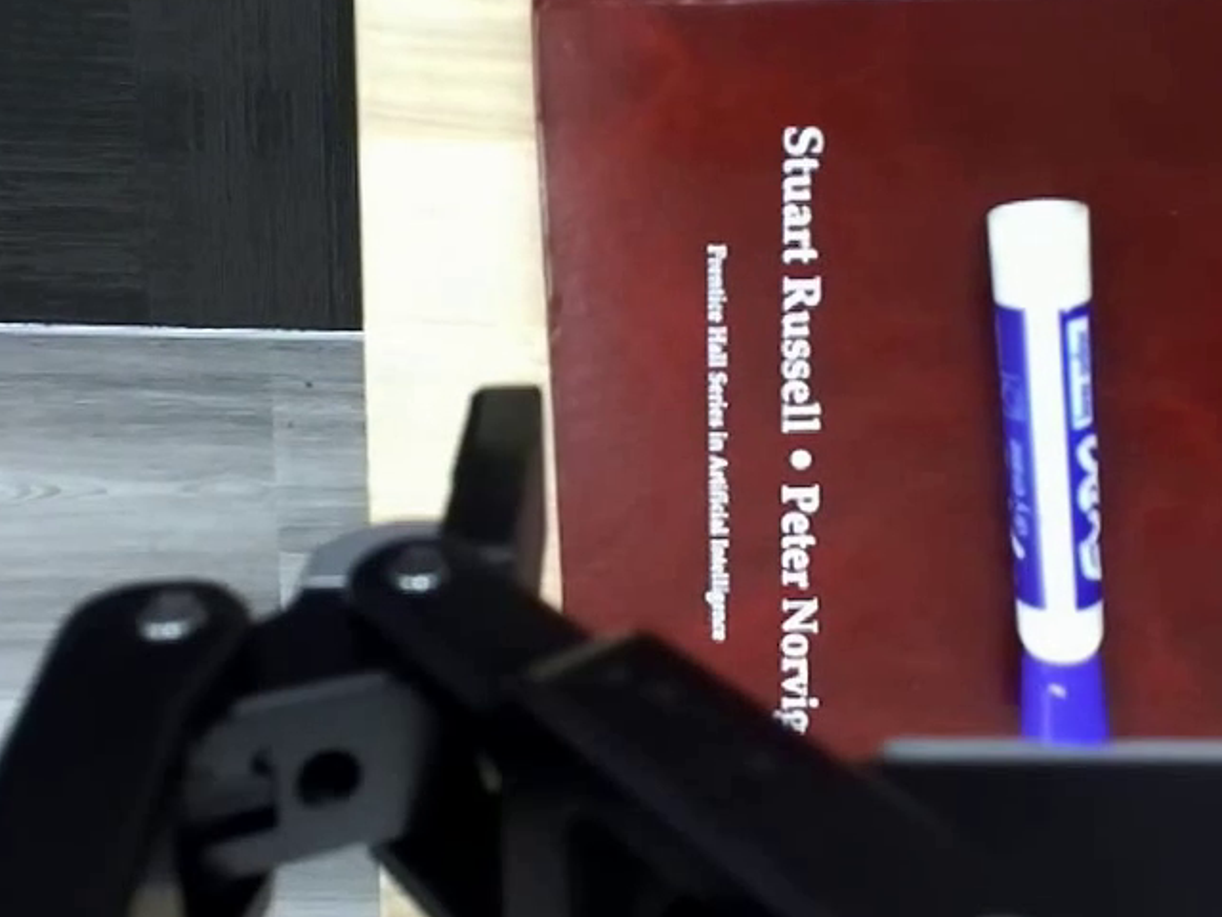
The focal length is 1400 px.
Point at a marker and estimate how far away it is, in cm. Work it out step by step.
Pixel: (1032, 228)
Edge pixels: (1004, 473), (1096, 469)
Size in the image = sqrt((1096 - 1004)**2 + (473 - 469)**2) = 92 px
Real size ~ 1.8 cm
Depth = focal length * real size / size in the image = 1400 * 1.8 / 92 = 27.4 cm
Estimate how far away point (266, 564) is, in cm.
129.5
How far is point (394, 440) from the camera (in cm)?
33.0
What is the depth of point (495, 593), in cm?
11.2
